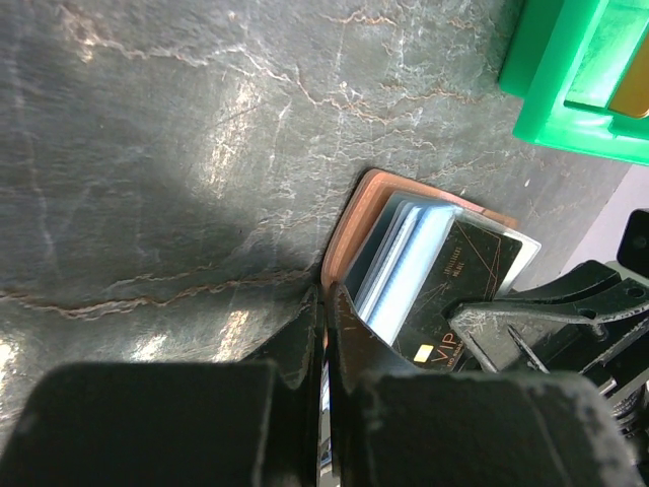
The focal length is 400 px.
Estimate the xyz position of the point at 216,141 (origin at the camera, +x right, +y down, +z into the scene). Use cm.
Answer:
(-2.6, -2.3, 9.0)

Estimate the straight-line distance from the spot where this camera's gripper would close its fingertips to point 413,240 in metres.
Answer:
0.039

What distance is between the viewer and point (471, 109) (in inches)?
6.44

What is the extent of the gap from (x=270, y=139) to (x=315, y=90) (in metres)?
0.018

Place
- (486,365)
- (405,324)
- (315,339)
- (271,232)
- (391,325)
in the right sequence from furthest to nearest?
(486,365) → (405,324) → (391,325) → (271,232) → (315,339)

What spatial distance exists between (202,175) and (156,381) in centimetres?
6.5

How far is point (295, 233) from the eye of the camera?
0.413ft

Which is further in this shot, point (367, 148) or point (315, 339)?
point (367, 148)

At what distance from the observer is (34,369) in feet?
0.285

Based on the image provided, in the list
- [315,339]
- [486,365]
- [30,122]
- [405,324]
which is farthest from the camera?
[486,365]

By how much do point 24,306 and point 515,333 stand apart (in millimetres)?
220

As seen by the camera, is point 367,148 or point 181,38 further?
point 367,148

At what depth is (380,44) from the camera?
4.31 inches

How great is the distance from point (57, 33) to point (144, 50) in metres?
0.013

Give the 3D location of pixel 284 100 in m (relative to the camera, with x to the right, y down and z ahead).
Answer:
(-0.011, -0.035, 0.097)

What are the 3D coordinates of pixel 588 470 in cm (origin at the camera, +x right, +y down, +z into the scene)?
(2.0, 1.7, 3.0)

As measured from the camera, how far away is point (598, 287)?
0.240 m

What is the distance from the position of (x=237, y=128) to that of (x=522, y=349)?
0.668 ft

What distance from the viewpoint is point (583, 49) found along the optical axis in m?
0.123

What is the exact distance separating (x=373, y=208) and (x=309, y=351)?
0.231 ft

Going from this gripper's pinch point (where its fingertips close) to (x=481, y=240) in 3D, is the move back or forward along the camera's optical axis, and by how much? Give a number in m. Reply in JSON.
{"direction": "forward", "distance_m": 0.048}

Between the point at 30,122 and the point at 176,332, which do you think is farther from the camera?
the point at 176,332

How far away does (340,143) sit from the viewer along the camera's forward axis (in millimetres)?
119

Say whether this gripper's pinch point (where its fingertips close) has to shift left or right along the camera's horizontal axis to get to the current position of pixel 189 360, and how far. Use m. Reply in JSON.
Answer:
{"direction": "left", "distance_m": 0.041}

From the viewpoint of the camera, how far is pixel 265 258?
12.2cm

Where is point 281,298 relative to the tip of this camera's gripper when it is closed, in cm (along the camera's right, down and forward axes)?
(-1.5, -0.1, -1.1)

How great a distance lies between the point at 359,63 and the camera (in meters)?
0.108
